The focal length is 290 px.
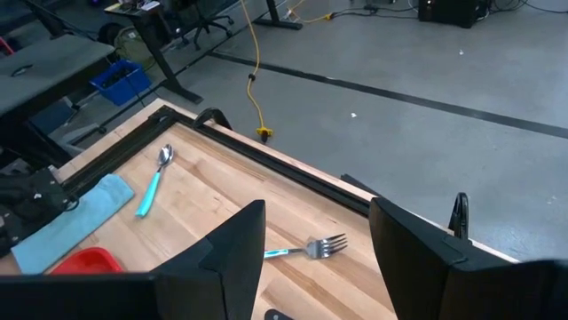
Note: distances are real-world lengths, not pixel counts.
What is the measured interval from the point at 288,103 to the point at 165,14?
231.3 centimetres

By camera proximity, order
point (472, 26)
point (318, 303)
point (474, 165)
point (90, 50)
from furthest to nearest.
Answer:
1. point (472, 26)
2. point (474, 165)
3. point (90, 50)
4. point (318, 303)

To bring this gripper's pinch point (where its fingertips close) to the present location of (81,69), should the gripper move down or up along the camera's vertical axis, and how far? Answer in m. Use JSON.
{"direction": "up", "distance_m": 0.302}

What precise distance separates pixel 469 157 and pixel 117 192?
155.9 centimetres

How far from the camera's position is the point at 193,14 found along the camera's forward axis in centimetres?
353.1

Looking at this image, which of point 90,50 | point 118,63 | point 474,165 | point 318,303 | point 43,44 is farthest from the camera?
point 118,63

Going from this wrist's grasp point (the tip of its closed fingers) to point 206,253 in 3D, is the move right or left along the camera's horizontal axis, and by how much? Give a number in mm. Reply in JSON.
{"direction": "left", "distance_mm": 29}

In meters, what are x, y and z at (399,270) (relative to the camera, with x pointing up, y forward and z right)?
(-0.031, 0.080, 0.031)

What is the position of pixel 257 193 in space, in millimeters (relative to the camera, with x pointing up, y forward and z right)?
(-61, 540, -58)

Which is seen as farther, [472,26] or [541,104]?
[472,26]

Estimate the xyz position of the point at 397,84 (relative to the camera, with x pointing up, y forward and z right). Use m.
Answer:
(0.533, 2.039, 0.765)

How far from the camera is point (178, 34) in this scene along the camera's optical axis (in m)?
3.514

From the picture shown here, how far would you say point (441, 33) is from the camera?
2351 mm

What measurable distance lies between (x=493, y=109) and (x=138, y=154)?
184.2 cm

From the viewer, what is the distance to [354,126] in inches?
73.01

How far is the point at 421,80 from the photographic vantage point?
2008 millimetres

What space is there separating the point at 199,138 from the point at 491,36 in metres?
2.423

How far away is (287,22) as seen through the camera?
10.457 feet

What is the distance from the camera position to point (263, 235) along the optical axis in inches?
3.78

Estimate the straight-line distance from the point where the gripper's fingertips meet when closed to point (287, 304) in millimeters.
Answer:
335

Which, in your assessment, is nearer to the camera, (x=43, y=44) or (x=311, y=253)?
(x=311, y=253)

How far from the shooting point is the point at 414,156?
1.569 m

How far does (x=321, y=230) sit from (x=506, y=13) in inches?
110.93

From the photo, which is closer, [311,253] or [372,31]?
[311,253]

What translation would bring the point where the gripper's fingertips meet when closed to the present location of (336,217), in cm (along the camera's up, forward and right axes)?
(-7.2, 35.3, 6.6)

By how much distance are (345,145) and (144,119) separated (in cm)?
120.7

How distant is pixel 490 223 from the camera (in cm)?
122.1
